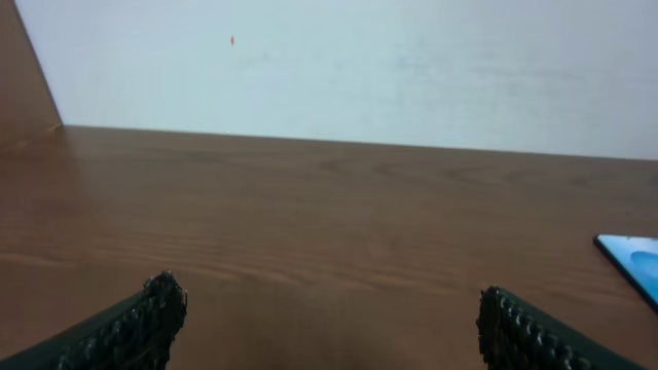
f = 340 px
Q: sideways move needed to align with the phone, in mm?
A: right 337
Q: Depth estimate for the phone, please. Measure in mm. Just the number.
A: 371
